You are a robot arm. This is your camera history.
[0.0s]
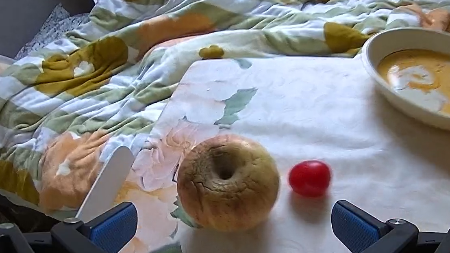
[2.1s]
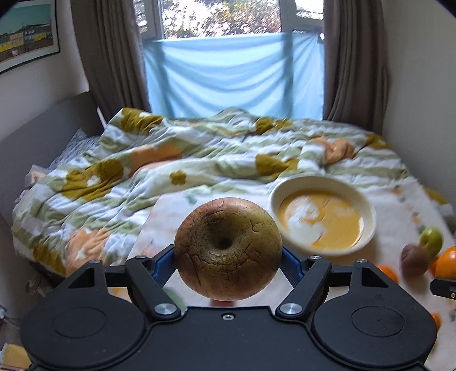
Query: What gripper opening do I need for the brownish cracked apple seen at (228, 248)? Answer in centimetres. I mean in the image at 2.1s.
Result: around 6.3 centimetres
